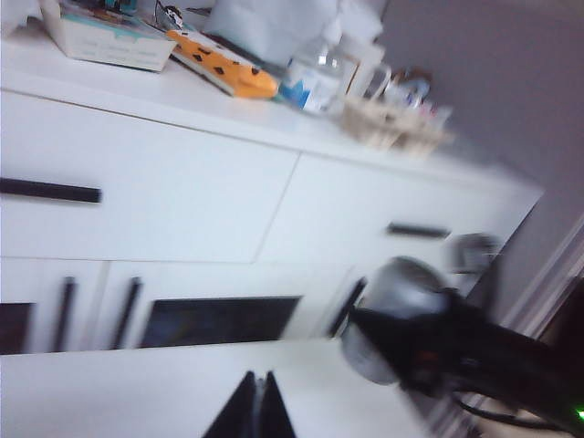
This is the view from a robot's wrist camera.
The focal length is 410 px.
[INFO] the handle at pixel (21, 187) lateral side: Left.
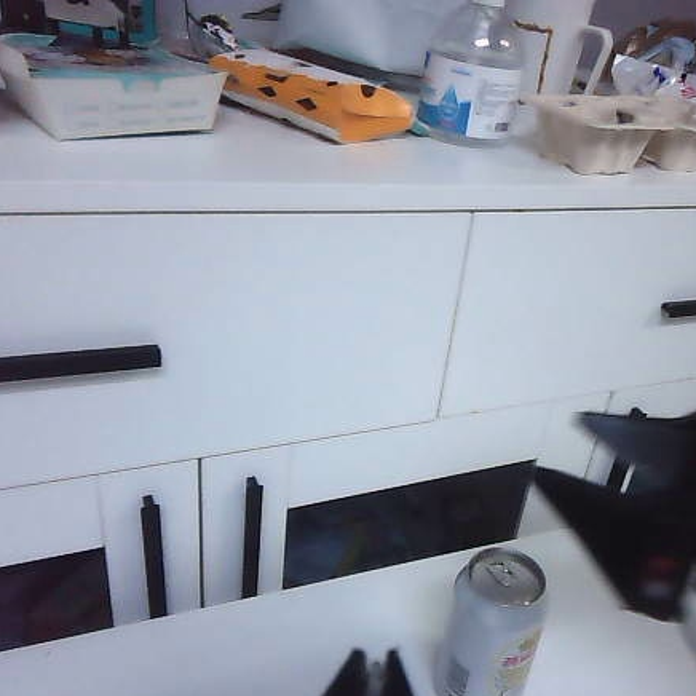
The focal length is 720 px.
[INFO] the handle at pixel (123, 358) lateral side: Left.
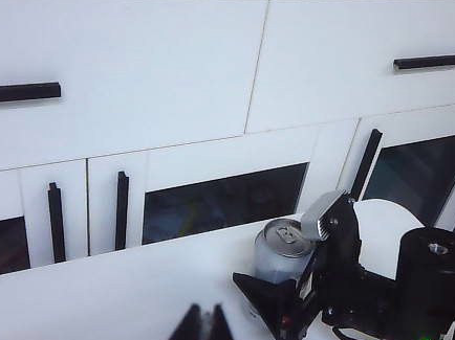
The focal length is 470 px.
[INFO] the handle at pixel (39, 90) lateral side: Left.
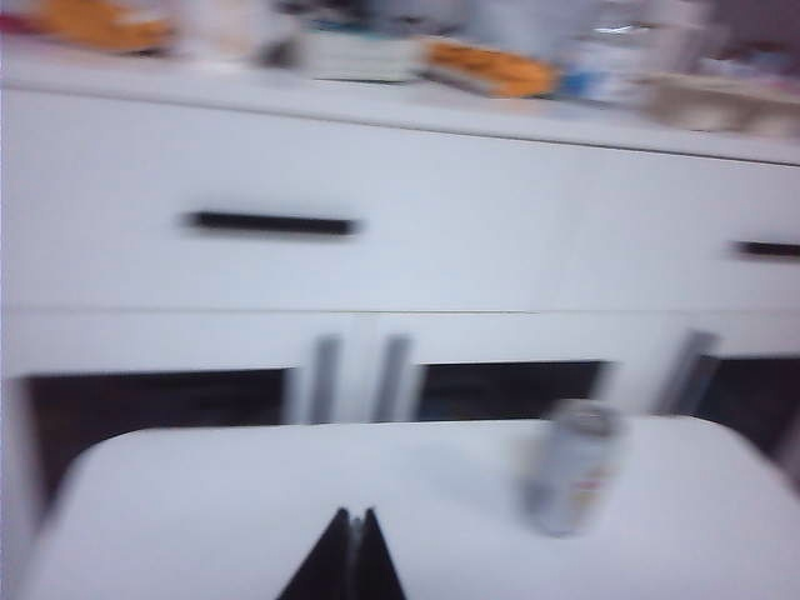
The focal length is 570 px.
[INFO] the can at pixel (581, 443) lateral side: Right.
